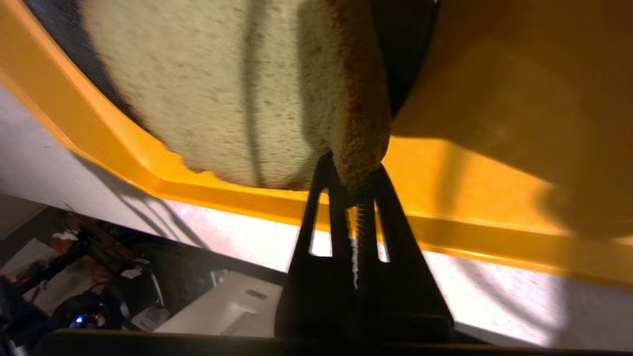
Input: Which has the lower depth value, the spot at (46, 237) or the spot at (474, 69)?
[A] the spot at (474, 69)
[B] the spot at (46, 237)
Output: [A]
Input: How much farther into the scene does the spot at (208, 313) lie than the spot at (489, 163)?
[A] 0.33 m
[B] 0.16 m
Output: [A]
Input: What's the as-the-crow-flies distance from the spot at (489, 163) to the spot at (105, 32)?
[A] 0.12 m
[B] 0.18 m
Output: [B]
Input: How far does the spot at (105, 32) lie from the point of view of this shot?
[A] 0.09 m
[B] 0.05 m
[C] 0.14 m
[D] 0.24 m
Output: [C]
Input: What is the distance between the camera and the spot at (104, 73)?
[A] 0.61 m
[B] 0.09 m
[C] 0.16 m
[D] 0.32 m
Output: [C]
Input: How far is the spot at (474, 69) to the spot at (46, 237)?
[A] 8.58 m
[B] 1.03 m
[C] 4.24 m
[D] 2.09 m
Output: [D]
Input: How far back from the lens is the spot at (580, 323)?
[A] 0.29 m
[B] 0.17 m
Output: [B]
